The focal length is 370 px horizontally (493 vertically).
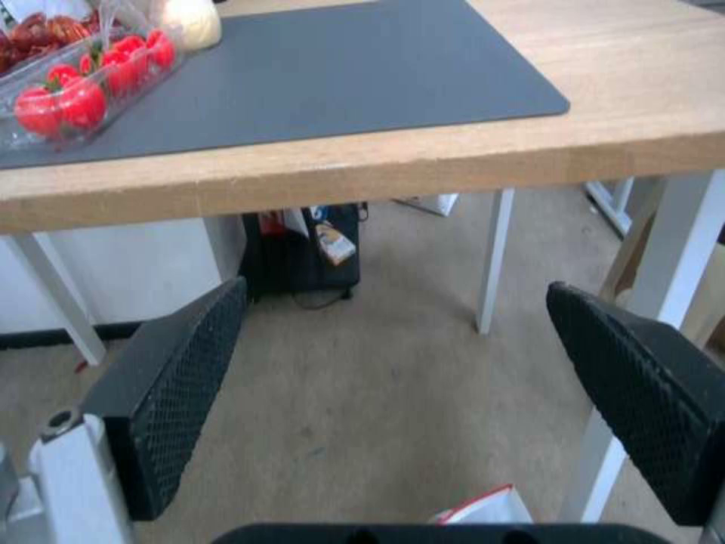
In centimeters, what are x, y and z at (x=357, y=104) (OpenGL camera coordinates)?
(-0.7, 10.1, -29.3)

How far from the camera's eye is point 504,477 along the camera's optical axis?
2.762ft

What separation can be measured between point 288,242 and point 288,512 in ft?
2.359

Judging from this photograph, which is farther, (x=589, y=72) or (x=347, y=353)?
(x=347, y=353)

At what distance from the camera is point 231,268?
121.8cm

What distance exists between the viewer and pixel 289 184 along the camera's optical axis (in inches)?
9.18

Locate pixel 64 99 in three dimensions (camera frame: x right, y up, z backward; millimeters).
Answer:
(-223, 97, -269)

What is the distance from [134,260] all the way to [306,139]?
1.021 metres

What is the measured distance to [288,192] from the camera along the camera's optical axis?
235 mm

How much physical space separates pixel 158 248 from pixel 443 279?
0.908 metres

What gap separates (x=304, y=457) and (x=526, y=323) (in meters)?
0.728

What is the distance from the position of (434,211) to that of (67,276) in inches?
50.59

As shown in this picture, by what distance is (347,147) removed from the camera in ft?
0.802

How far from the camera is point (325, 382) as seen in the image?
1049 millimetres

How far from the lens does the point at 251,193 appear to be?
0.236m

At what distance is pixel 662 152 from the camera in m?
0.218

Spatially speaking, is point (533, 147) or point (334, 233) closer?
point (533, 147)

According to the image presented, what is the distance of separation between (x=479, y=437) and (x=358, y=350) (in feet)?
1.280

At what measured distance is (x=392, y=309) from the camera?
4.003 ft

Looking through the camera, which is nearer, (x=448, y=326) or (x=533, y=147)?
(x=533, y=147)

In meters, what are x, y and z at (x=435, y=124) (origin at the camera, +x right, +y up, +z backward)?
(0.048, 0.077, -0.254)

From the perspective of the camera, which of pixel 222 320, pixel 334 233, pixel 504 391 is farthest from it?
pixel 334 233

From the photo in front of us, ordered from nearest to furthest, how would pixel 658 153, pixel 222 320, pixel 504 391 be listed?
1. pixel 222 320
2. pixel 658 153
3. pixel 504 391
